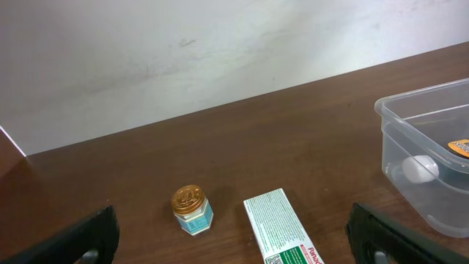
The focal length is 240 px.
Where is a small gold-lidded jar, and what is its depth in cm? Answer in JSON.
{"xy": [189, 202], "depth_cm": 27.9}
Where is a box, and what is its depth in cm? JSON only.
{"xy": [283, 241], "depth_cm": 22.8}
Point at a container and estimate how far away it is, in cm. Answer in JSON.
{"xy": [423, 114], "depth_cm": 27.9}
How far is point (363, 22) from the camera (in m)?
0.554
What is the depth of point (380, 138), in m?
0.369
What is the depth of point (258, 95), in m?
0.623
